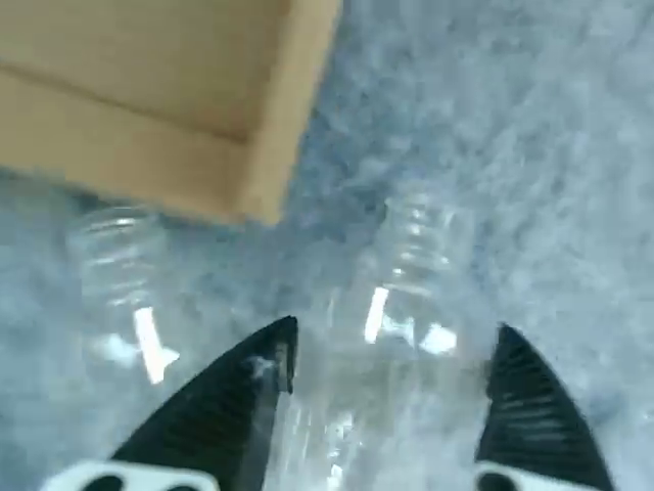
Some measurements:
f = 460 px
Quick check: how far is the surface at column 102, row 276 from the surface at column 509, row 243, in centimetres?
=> The distance is about 10.7 centimetres.
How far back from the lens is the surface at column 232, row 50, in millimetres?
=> 100 millimetres.
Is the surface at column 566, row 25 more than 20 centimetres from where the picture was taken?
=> No.
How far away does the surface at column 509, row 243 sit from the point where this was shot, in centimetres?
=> 11.7 centimetres, roughly.
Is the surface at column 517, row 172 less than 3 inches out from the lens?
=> No.
